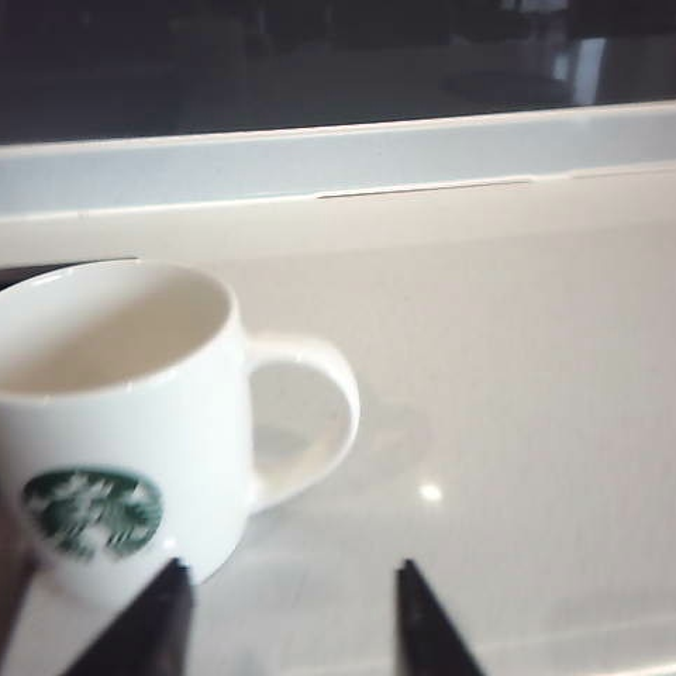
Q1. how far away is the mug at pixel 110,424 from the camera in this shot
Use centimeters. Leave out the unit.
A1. 16.7

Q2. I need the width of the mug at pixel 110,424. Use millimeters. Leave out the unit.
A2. 93

